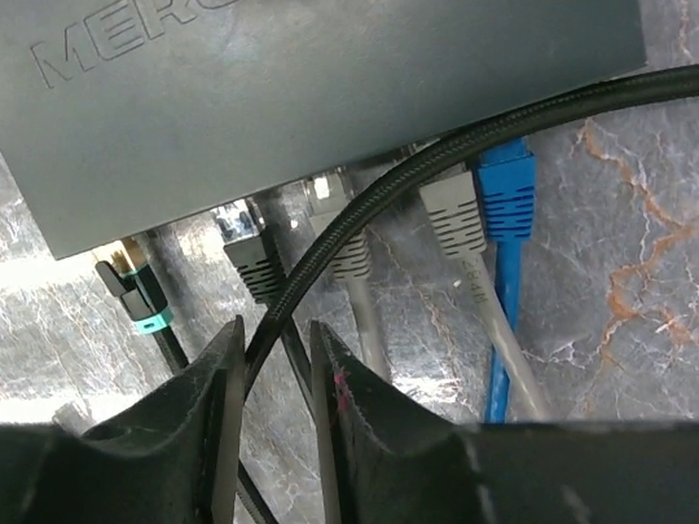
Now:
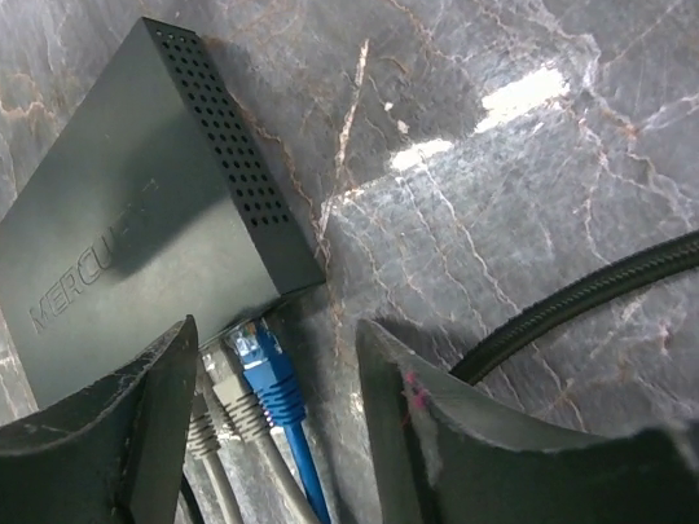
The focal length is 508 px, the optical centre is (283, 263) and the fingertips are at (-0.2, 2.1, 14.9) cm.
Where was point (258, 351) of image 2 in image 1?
[516, 143]
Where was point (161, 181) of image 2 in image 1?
out of view
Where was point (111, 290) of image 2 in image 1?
[273, 23]
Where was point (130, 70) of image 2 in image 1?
out of view
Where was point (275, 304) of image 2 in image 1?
[576, 92]
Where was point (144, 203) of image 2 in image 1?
out of view
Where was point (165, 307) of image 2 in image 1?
[411, 60]
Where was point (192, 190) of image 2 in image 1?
out of view
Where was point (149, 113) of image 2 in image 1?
out of view
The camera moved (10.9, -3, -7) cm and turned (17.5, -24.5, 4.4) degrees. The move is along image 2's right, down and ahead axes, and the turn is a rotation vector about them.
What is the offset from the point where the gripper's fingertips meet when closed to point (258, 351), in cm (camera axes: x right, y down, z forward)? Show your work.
Same point in image 1: (516, 143)
Lens distortion: small
Corrected for the turn = (516, 143) rotated by (-17.5, 24.5, -4.4) degrees = (843, 255)
Parallax in x = 843 - 258 = 585 px
Pixels from centre = 843 - 283 = 560 px
Depth = (focal length * move right - pixels from centre * move ahead) / parallax = (508 * 10.9 - 560 * (-7)) / 585 = (5537.2 - (-3920)) / 585 = 9457.2 / 585 = 16.2 cm
Right of the camera = (x - centre x) * depth / focal length = (258 - 283) * 16.2 / 508 = -0.8 cm
Down from the camera = (y - centre y) * depth / focal length = (351 - 263) * 16.2 / 508 = 2.8 cm
From the fingertips = (right, down, depth) - fingertips = (-0.8, 2.8, 16.2) - (-0.2, 2.1, 14.9) = (-0.6, 0.7, 1.3) cm
Between the fingers? maybe
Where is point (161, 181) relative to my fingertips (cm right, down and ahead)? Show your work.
Same point in image 1: out of view, so can't triangulate
Depth by eye: about 16.2 cm
Right of the camera = (x - centre x) * depth / focal length = (161 - 283) * 16.2 / 508 = -3.9 cm
Down from the camera = (y - centre y) * depth / focal length = (181 - 263) * 16.2 / 508 = -2.6 cm
From the fingertips = (right, down, depth) - fingertips = (-3.9, -2.6, 16.2) - (-0.2, 2.1, 14.9) = (-3.7, -4.7, 1.3) cm
Between the fingers? no
